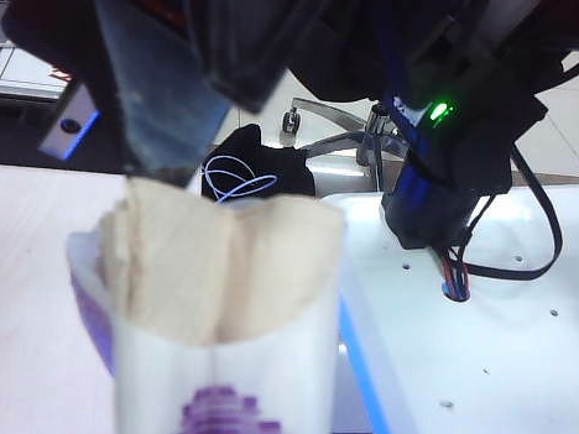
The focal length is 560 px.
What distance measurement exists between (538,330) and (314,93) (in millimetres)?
870

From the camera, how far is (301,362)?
0.290 feet

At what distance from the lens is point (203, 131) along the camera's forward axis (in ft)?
0.411

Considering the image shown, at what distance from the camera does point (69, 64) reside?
149mm

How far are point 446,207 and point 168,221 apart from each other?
310 mm

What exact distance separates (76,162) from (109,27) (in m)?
0.303

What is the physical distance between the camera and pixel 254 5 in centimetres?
10.1

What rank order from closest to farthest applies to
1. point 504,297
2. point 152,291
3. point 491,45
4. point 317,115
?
point 152,291 → point 491,45 → point 504,297 → point 317,115

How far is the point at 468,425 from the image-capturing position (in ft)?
1.045

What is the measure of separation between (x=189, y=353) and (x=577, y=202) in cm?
48.5

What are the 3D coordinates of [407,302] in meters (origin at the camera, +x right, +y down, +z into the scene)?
(0.079, 0.057, 0.377)

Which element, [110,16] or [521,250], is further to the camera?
[521,250]

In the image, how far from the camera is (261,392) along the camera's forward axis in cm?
8.4

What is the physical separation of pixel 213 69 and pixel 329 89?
1.085 meters

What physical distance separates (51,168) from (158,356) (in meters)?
0.362

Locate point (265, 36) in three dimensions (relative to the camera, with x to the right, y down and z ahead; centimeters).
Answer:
(-0.4, -3.2, 10.1)

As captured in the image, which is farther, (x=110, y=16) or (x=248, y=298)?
(x=110, y=16)

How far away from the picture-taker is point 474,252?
0.421 metres

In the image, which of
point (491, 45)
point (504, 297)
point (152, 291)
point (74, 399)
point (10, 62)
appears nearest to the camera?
point (152, 291)

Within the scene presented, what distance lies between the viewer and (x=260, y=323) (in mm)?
89

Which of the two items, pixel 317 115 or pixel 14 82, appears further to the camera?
pixel 317 115

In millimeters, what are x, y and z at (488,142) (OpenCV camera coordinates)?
(118, -44, 337)

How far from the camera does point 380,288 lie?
0.381 meters
